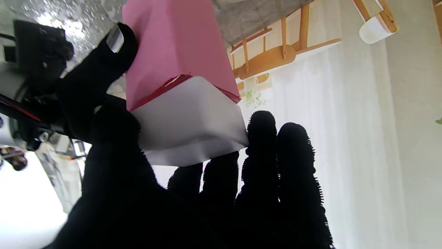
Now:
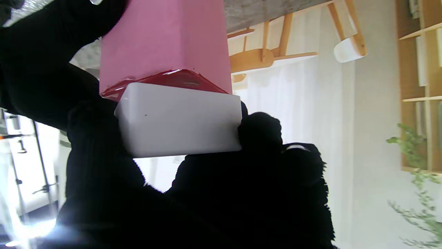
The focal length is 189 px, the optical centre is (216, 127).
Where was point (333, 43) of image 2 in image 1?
[358, 25]
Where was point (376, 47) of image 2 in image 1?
[409, 20]
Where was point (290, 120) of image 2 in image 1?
[321, 112]
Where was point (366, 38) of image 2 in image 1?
[395, 12]
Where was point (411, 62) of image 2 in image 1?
out of view
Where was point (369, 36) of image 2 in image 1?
[398, 10]
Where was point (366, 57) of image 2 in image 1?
[398, 33]
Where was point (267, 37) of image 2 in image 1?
[286, 33]
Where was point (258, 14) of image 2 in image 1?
[273, 12]
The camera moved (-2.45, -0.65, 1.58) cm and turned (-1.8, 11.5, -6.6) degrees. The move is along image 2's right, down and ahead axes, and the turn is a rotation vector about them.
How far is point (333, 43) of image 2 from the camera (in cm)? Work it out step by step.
Same point in image 1: (358, 25)
Lens distortion: small
Without the rotation = (358, 25) rotated by (1.8, -11.5, 6.6) degrees = (317, 43)
Parallax in x = 317 - 333 = -16 px
Pixels from centre = 317 - 216 = 101 px
Depth = (focal length * move right - pixels from centre * move ahead) / parallax = (189 * (-2.45) - 101 * 1.58) / (-16) = (-463.05 - 159.58) / (-16) = -622.63 / (-16) = 38.9 cm
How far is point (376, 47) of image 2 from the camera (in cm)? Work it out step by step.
Same point in image 1: (409, 20)
Lens distortion: too large to triangulate
Estimated depth: about 34.1 cm
